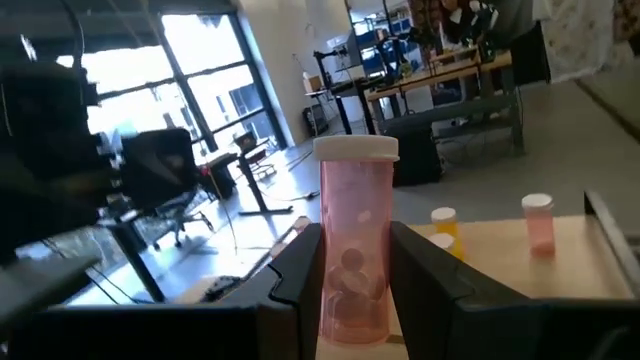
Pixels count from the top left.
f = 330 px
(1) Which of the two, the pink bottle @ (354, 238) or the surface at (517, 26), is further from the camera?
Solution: It's the surface at (517, 26).
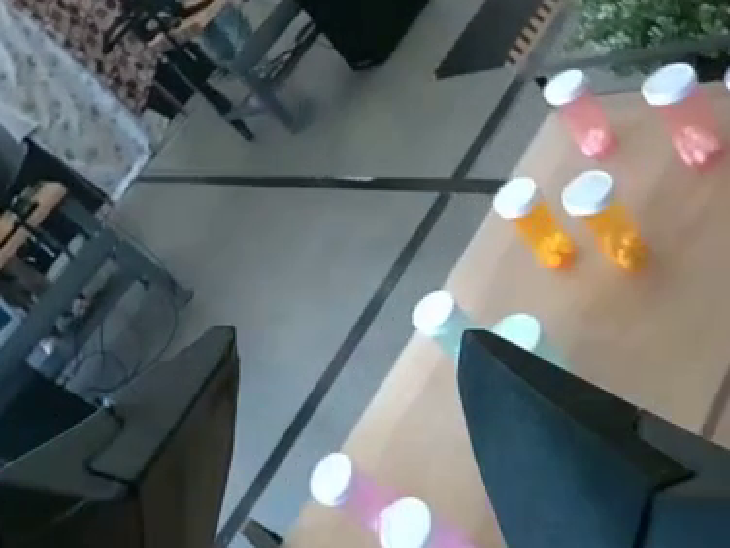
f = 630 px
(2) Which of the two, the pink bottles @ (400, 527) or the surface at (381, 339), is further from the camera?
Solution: It's the surface at (381, 339).
